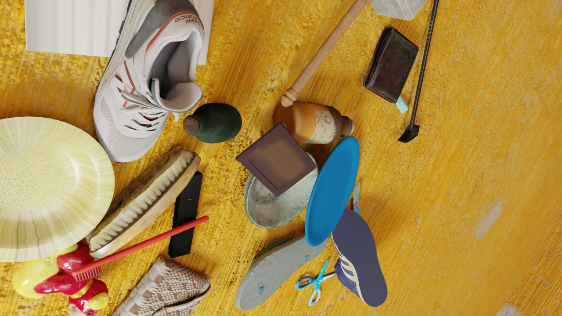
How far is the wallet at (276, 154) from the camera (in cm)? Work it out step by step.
Edges: (254, 176), (298, 143)
True size parallel to the image plane ≈ 8.7 cm
Apparent size = √((298 - 254)² + (176 - 143)²) = 55 px
Focal length ≈ 400 px
Distance = focal length · true size / apparent size = 400 · 8.7 / 55 = 63.3 cm
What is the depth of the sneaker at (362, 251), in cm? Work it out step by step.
Edges: (346, 208), (373, 307)
True size parallel to the image plane ≈ 23.7 cm
Apparent size = √((373 - 346)² + (307 - 208)²) = 103 px
Distance = focal length · true size / apparent size = 400 · 23.7 / 103 = 92.0 cm
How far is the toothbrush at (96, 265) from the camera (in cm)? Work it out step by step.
Edges: (74, 277), (207, 220)
True size parallel to the image plane ≈ 21.2 cm
Apparent size = √((207 - 74)² + (277 - 220)²) = 145 px
Distance = focal length · true size / apparent size = 400 · 21.2 / 145 = 58.5 cm
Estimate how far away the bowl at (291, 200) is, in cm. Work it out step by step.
Edges: (244, 192), (311, 192)
True size parallel to the image plane ≈ 12.0 cm
Apparent size = 311 - 244 = 67 px
Distance = focal length · true size / apparent size = 400 · 12.0 / 67 = 71.6 cm
